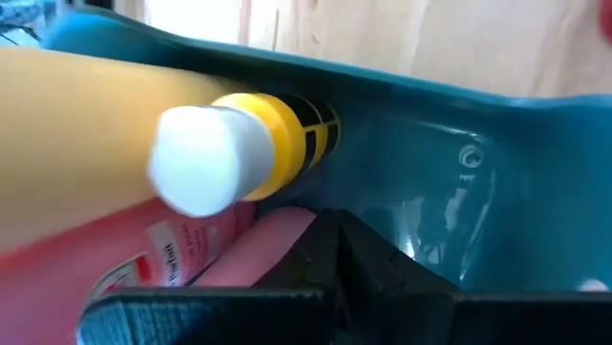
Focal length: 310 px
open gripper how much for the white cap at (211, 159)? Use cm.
3.0cm
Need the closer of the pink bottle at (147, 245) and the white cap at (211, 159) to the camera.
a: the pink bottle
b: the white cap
b: the white cap
